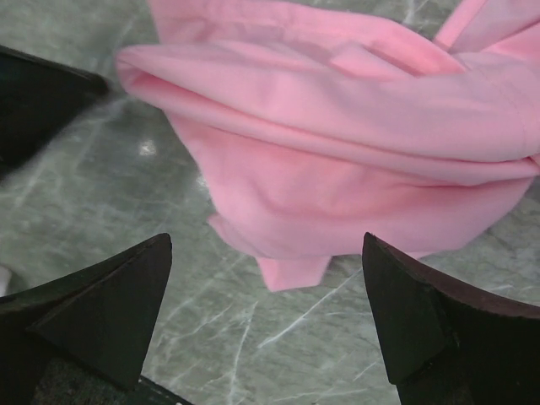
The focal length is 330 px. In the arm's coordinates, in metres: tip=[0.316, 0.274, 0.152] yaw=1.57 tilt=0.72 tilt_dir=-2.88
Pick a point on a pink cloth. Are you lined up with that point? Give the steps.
Pink cloth: pixel (332, 126)
Going straight down, the gripper lands at: (299, 203)
Offset right in the image ~ 0.023 m
Offset up in the image ~ 0.052 m
Image right, in the arm's axes = (cos(yaw), sin(yaw)) = (cos(1.57), sin(1.57)) = (0.001, 1.000)
Image up, in the arm's axes = (-sin(yaw), cos(yaw)) = (-1.000, 0.001)
Move = offset right * image right + offset up * image up = 0.023 * (0.001, 1.000) + 0.052 * (-1.000, 0.001) = (-0.052, 0.023) m
Target = tip + move = (0.316, 0.274) + (-0.052, 0.023) = (0.264, 0.297) m
Length of the move = sqrt((-0.052)**2 + 0.023**2) = 0.057 m
Lined up (within 0.02 m)? 0.057 >= 0.02, so no
